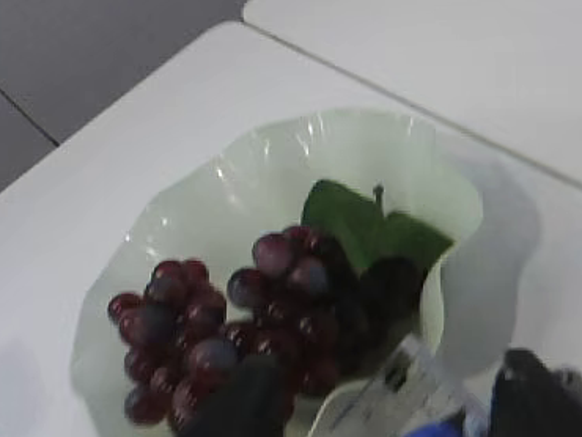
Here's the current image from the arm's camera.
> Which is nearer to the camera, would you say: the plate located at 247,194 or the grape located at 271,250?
the grape
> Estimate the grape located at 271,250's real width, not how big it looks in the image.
1.8 cm
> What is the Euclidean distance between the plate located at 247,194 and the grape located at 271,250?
14.5 cm
